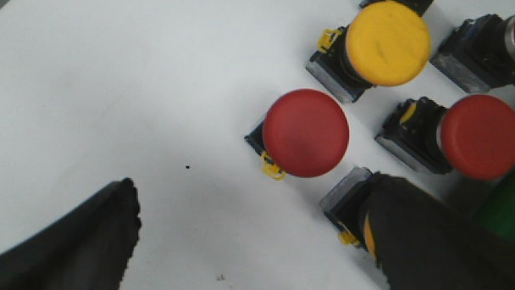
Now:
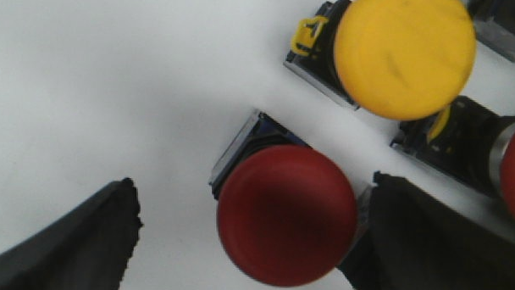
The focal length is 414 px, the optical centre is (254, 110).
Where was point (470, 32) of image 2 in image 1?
[426, 37]
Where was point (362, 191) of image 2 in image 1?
[351, 169]
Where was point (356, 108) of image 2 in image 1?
[352, 101]
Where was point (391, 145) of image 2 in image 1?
[375, 138]
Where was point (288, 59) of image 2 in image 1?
[311, 60]
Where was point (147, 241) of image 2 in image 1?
[189, 179]
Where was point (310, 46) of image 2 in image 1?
[328, 47]
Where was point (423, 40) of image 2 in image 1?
[399, 37]
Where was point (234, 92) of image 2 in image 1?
[268, 82]
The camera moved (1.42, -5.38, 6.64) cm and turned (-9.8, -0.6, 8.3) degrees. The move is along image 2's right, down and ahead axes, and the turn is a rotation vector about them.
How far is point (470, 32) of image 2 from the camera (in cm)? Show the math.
Same point in image 1: (426, 37)
Lens distortion: small
Without the rotation = (426, 37) rotated by (9.8, 0.6, -8.3) degrees = (422, -66)
Shift in y = -66 - 32 = -98 px
Pixels from centre = -66 - 110 = -176 px
Depth = (focal length × move down - pixels from centre × move ahead) / shift = (414 × (-5.38) - (-176) × 6.64) / (-98) = (-2227.32 - (-1168.64)) / (-98) = -1058.68 / (-98) = 10.8 cm
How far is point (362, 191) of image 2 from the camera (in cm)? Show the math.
Same point in image 1: (351, 169)
Lens distortion: small
Without the rotation = (351, 169) rotated by (9.8, 0.6, -8.3) degrees = (357, 83)
Shift in y = 83 - 191 = -108 px
Pixels from centre = 83 - 110 = -27 px
Depth = (focal length × move down - pixels from centre × move ahead) / shift = (414 × (-5.38) - (-27) × 6.64) / (-108) = (-2227.32 - (-179.28)) / (-108) = -2048.04 / (-108) = 19.0 cm
